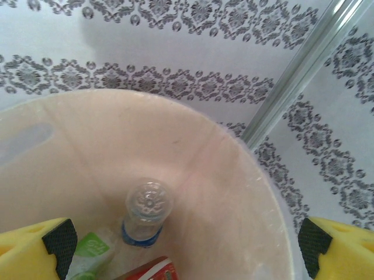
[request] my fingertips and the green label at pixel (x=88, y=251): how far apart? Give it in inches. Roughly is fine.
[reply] 12 inches
